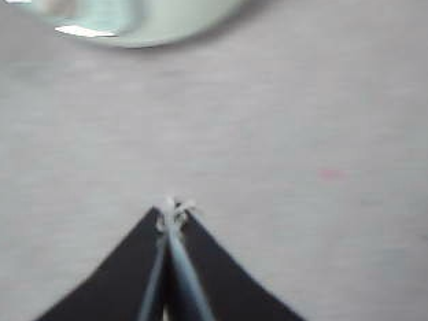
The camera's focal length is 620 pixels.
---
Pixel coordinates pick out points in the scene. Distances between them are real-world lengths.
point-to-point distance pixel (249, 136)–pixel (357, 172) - 91 millimetres
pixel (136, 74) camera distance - 521 millimetres
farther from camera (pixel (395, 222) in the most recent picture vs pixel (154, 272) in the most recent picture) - pixel (395, 222) in the most recent picture
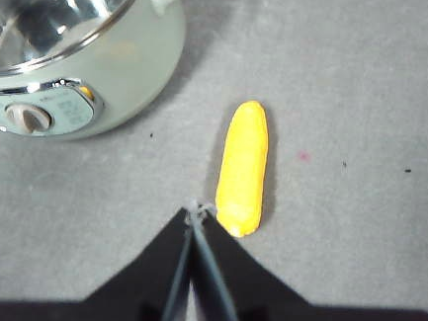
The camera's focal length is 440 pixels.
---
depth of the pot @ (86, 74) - 378 millimetres
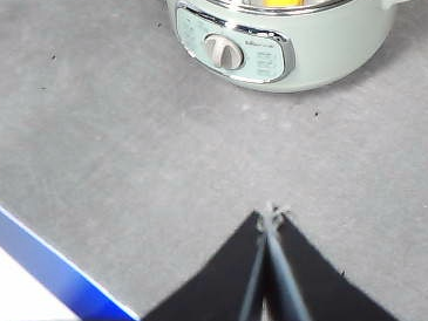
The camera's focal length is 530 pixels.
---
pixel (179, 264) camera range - 483 millimetres
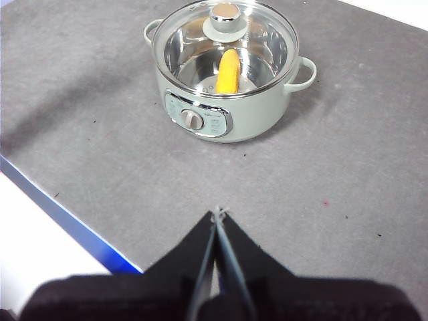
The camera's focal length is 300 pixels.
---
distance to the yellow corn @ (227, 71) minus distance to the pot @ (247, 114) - 80 millimetres
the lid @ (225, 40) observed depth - 459 millimetres
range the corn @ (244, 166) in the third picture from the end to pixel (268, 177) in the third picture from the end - 39 millimetres
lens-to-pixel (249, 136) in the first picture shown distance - 511 millimetres
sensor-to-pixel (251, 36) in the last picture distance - 549 millimetres
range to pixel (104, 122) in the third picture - 558 millimetres
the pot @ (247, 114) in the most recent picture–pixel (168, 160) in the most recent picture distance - 170 millimetres
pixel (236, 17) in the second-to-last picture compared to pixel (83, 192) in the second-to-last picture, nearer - pixel (236, 17) in the second-to-last picture
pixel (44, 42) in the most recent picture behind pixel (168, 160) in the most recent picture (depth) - 159 millimetres
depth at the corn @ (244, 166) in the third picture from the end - 397 millimetres
